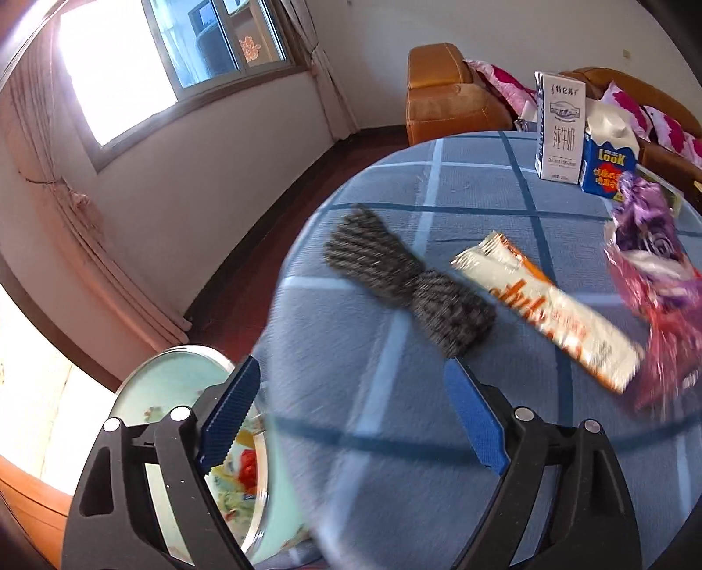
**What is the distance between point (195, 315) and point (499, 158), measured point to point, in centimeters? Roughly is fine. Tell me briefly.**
Close to 128 centimeters.

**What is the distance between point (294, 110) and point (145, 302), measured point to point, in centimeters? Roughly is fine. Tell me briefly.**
Close to 164 centimeters.

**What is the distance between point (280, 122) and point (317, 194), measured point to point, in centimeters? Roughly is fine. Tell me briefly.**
Close to 59 centimeters.

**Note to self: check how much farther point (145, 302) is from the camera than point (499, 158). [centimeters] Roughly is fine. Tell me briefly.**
It's 47 centimeters farther away.

